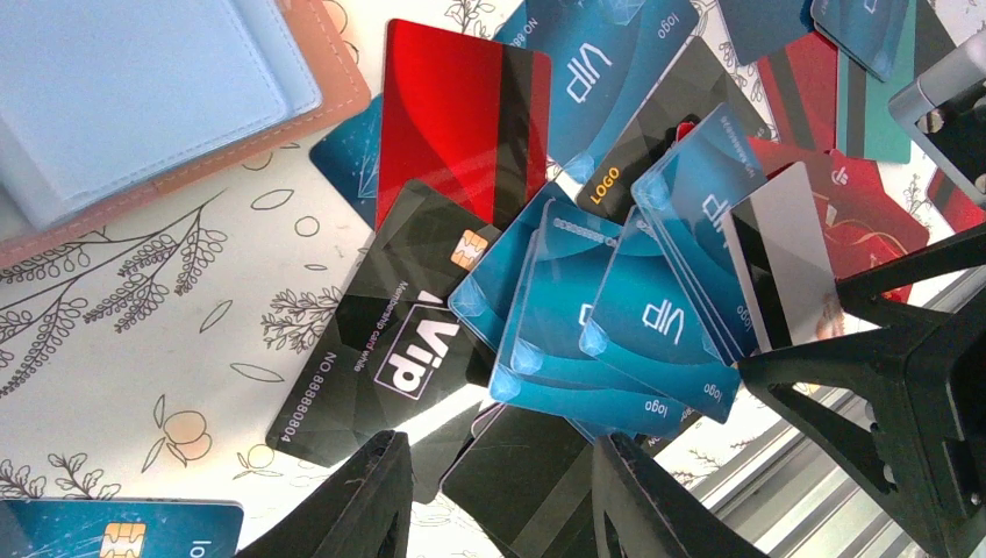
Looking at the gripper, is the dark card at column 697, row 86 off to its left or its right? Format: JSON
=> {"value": "right"}
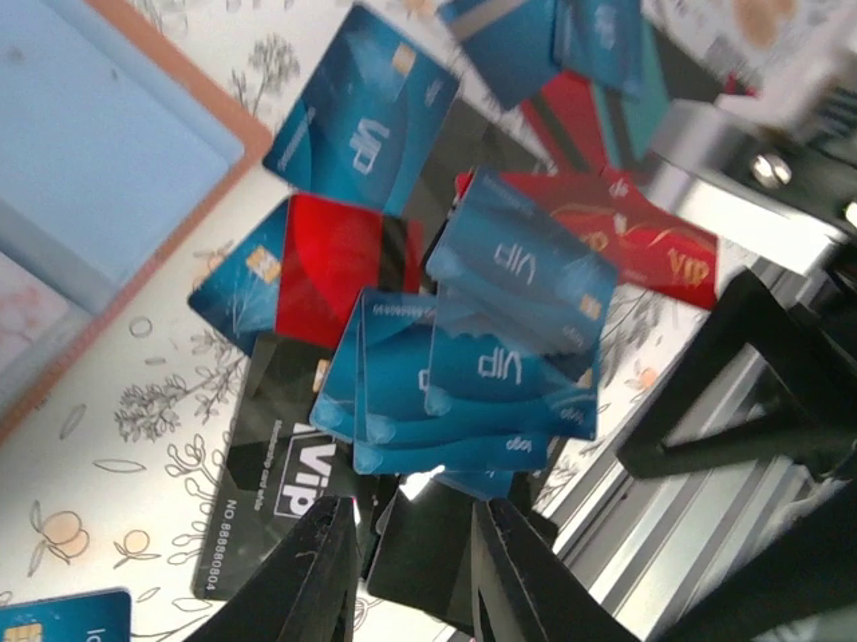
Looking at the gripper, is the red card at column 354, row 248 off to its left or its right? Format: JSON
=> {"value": "left"}
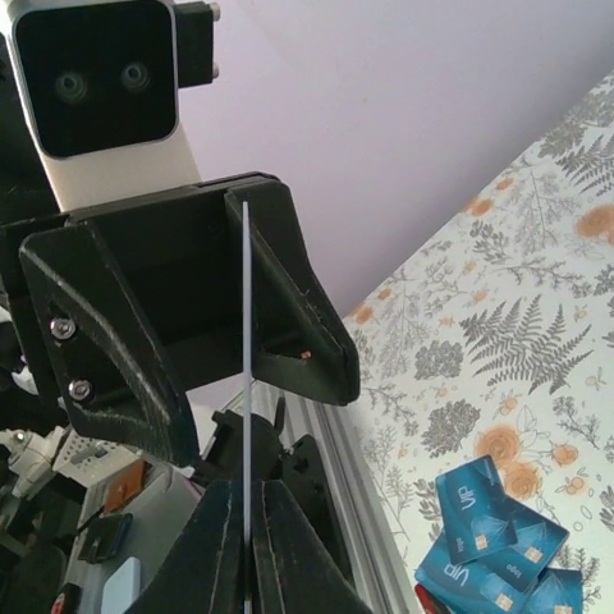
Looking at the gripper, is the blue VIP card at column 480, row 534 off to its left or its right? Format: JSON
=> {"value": "right"}
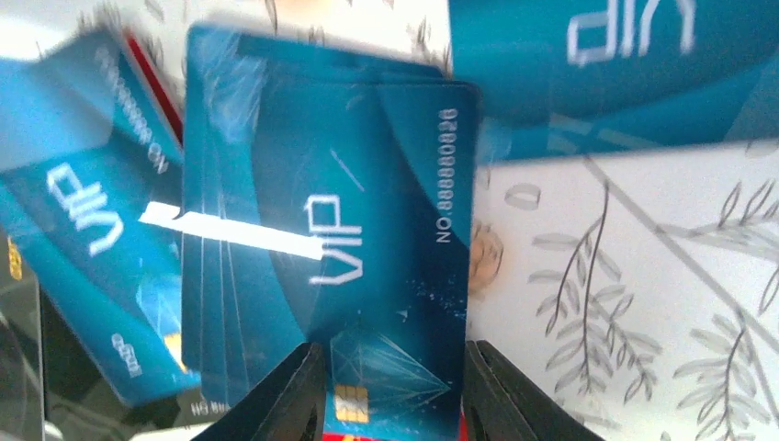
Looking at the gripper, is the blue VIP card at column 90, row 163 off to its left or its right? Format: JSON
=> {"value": "left"}
